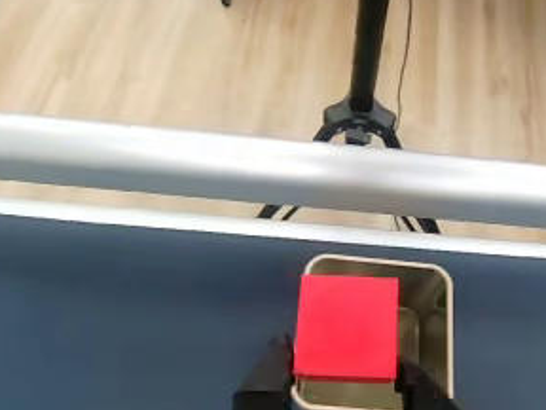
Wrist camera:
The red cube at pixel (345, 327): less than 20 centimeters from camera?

yes

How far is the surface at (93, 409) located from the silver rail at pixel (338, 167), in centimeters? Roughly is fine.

~20 centimeters

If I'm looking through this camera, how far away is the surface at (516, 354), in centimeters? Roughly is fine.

~27 centimeters

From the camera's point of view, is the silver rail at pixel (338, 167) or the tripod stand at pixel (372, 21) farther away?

the tripod stand

